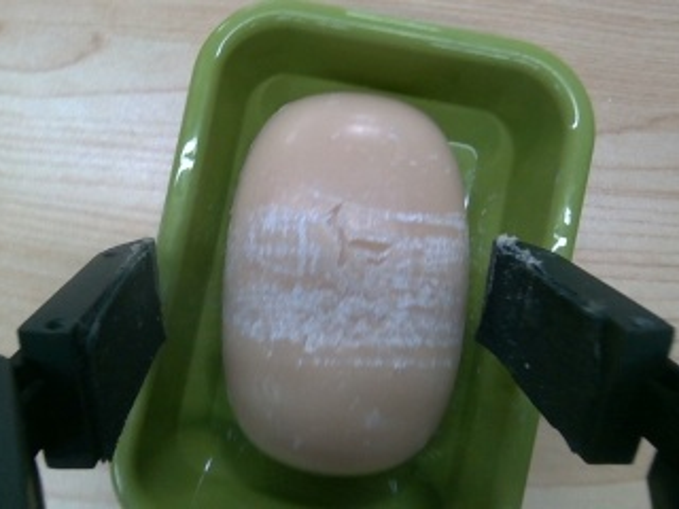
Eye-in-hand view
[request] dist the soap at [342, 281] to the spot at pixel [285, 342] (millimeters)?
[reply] 14
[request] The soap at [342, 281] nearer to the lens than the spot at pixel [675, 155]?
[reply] yes
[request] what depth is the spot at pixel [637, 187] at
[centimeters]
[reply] 14.2
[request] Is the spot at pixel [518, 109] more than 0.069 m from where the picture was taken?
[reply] yes
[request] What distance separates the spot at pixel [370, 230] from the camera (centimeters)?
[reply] 7.1
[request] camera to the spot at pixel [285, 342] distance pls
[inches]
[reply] 2.9
